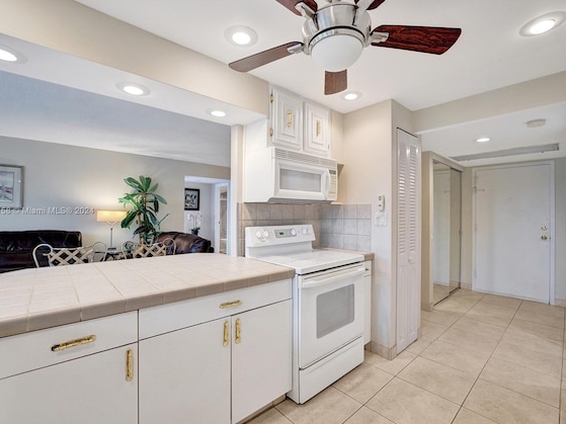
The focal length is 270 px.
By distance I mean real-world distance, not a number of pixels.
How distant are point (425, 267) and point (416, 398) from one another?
183cm

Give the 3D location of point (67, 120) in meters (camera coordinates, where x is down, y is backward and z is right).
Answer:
(-1.19, -3.61, -2.80)

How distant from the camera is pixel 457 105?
2348 mm

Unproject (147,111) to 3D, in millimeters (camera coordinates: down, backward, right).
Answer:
(-1156, -3170, -1557)

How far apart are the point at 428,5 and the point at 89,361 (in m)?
2.15

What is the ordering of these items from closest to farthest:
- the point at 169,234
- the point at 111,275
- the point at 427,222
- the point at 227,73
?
the point at 111,275, the point at 227,73, the point at 427,222, the point at 169,234

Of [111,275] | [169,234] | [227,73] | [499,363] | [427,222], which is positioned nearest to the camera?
[111,275]

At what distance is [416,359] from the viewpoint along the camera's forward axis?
230 centimetres

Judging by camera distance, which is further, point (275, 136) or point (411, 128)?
point (411, 128)

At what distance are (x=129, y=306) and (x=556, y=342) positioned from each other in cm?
365

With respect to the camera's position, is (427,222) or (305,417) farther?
(427,222)

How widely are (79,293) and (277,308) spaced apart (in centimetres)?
101

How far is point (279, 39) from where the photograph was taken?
1573 mm

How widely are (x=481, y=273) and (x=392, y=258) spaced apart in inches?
115

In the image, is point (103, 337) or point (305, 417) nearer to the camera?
point (103, 337)

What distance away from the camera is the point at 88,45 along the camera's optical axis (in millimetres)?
1359

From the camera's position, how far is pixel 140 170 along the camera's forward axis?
5652mm

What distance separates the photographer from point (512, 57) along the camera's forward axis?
170 cm

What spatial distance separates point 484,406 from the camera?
5.70 feet

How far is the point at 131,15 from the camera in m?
1.41

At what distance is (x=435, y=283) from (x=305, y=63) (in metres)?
4.23

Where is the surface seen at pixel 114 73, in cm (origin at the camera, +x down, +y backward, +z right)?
(-75, -148, -90)

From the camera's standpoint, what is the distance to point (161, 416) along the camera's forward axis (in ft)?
4.06
